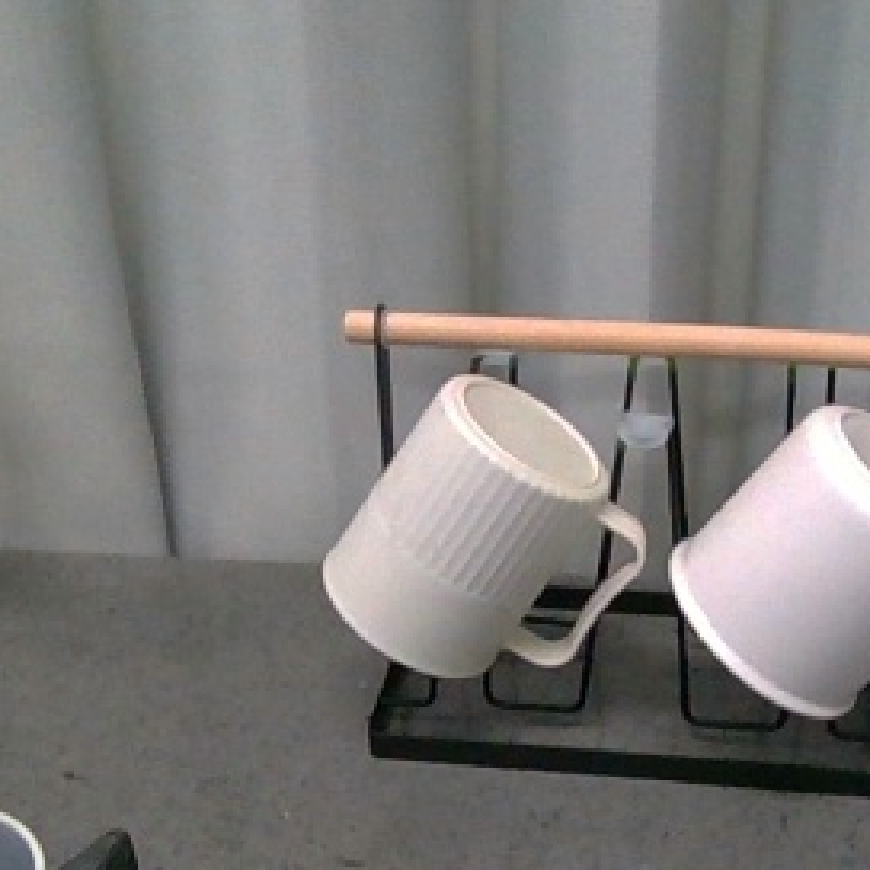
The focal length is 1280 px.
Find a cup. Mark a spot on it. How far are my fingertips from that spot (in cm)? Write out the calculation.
Where the fingertips would meet: at (636, 864), depth ≈ 10.0 cm
Cup: at (481, 506), depth ≈ 47.0 cm
Forward = object depth - fingertip depth = 47.0 - 10.0 = 37.0 cm
Right of the fingertips ≈ -2.8 cm
Down from the fingertips ≈ -4.9 cm
Total distance = √(forward² + right² + down²) = √(37.0² + (-2.8)² + (-4.9)²) = 37.4 cm
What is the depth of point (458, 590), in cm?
48.8
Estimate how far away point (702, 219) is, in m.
0.617
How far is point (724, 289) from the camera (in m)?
0.647
